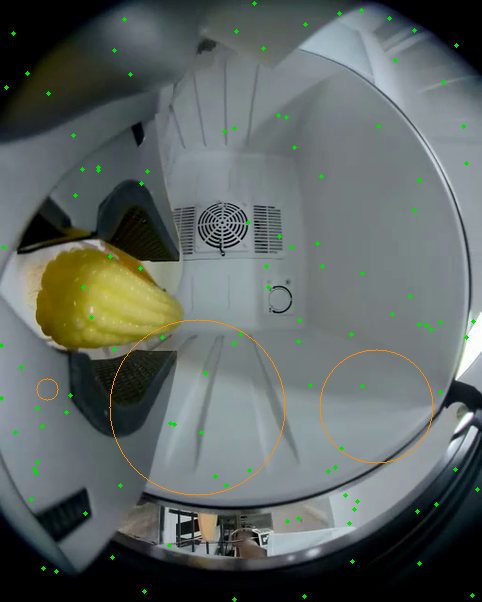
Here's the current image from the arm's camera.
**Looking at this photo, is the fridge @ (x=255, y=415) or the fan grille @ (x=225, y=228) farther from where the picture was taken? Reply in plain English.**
The fan grille is deeper.

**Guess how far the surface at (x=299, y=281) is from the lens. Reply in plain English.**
Roughly 0.225 m from the viewpoint.

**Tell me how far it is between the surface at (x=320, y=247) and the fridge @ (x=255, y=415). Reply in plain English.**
It comes to 0.202 m.

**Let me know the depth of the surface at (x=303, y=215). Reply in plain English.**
Somewhere near 0.206 m.

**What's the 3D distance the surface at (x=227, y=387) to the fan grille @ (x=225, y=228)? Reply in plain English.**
Approximately 0.211 m.

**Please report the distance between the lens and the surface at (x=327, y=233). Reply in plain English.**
That's 0.158 m.

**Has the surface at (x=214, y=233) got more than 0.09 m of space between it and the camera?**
yes

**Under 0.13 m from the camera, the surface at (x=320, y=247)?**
no

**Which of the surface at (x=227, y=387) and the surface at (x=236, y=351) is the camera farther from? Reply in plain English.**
I'd go with the surface at (x=236, y=351).

